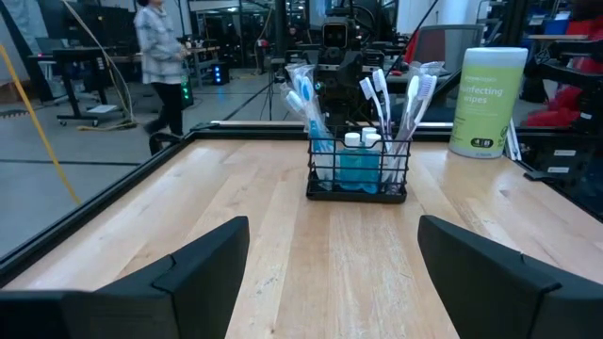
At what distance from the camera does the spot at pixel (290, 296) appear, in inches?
~12.2 in

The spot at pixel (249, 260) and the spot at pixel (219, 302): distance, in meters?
~0.293 m

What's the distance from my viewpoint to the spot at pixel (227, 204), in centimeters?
~48.1 cm

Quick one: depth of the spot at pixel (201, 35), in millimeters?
~5517 mm

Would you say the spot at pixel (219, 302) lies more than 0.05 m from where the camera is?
Yes

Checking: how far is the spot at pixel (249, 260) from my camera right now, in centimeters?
~36.2 cm

